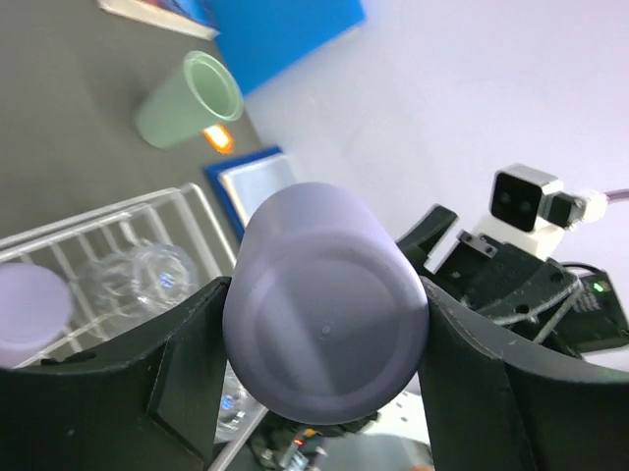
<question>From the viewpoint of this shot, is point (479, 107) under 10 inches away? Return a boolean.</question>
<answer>false</answer>
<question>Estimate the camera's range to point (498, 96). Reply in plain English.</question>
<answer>About 24 inches from the camera.</answer>
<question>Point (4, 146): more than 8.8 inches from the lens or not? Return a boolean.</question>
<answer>true</answer>
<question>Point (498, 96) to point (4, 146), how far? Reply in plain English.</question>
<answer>It's about 26 inches.</answer>
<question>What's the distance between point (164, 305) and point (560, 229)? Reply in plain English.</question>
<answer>~13 inches</answer>
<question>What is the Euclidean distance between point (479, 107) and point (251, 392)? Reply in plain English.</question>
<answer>Looks like 25 inches.</answer>
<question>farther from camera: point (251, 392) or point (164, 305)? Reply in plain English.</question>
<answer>Point (164, 305), I'd say.</answer>
